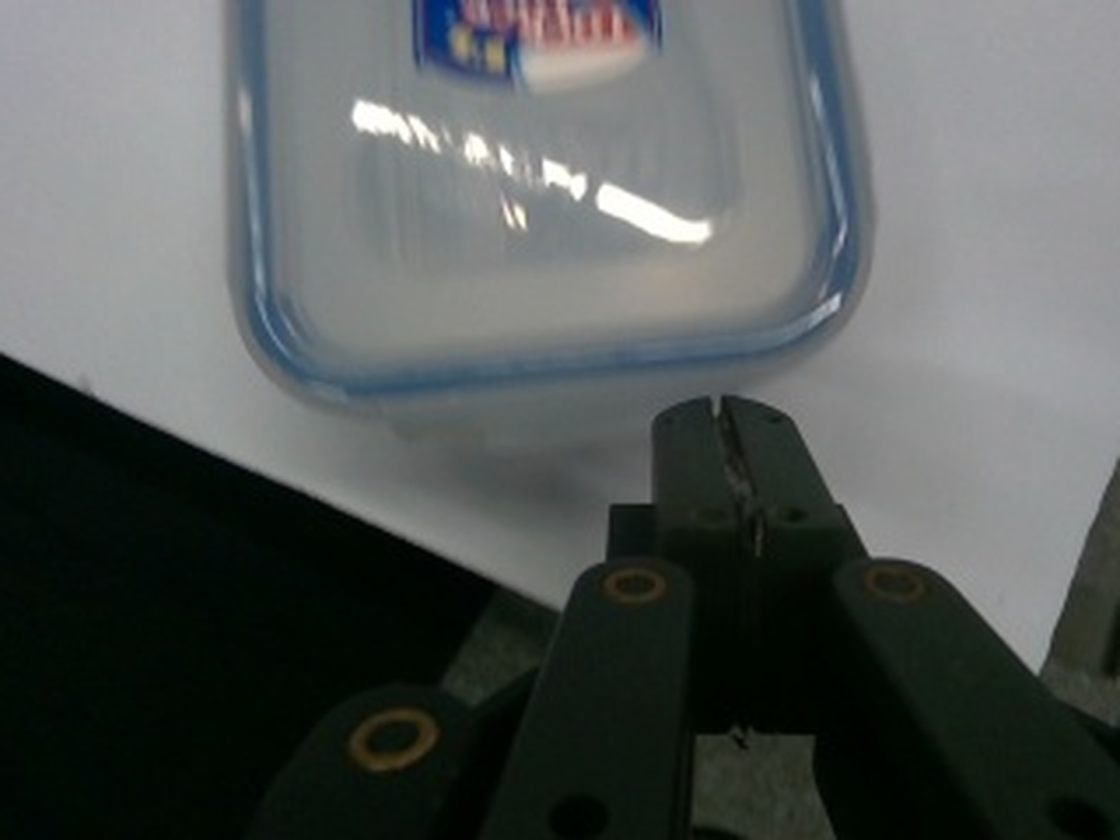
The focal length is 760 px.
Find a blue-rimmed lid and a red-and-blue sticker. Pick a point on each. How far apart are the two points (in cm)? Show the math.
Blue-rimmed lid: at (554, 190), depth ≈ 17.3 cm
Red-and-blue sticker: at (537, 43), depth ≈ 17.6 cm
Offset in the image plane ≈ 3.6 cm
Depth offset = 17.6 - 17.3 = 0.3 cm
Straight-line distance = √(offset in the image plane² + depth offset²) = √(3.6² + 0.3²) = 3.6 cm
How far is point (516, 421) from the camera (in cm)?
16.9
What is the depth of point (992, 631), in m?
0.065
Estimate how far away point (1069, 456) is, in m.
0.175
